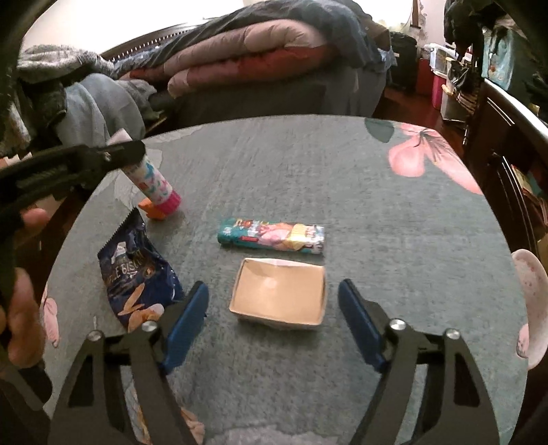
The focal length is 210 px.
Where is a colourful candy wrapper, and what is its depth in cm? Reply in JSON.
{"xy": [271, 236], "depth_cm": 14.6}
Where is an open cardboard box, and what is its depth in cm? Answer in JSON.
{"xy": [277, 308], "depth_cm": 10.8}
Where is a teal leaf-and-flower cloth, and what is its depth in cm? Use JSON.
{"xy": [343, 171], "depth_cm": 19.5}
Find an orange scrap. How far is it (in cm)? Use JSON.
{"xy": [152, 211], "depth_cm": 17.5}
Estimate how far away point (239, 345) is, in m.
0.11
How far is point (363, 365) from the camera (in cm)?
9.6
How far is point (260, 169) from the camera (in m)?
0.21
